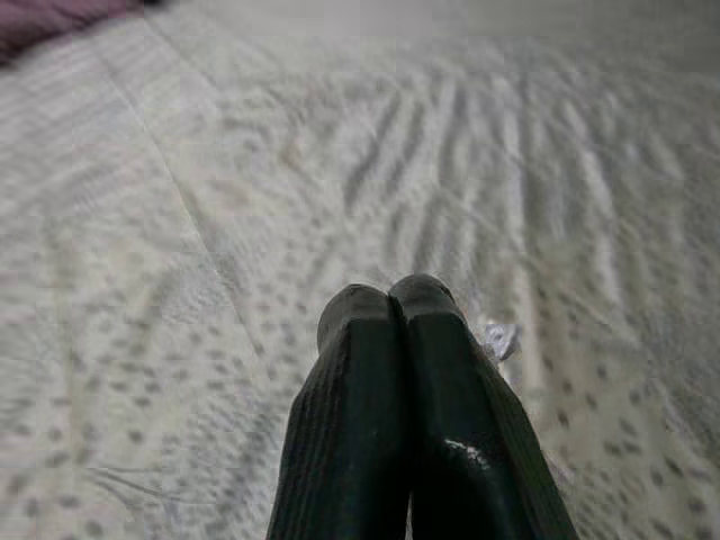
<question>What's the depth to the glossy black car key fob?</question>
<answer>I'd need a view that shows the glossy black car key fob, and this one doesn't.</answer>
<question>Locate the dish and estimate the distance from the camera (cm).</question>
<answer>The camera can't see the dish from here.</answer>
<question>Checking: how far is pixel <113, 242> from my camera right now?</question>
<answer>Roughly 32.1 cm from the viewpoint.</answer>
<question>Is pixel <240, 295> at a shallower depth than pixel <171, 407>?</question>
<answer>no</answer>
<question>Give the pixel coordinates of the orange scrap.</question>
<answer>I don't see an orange scrap.</answer>
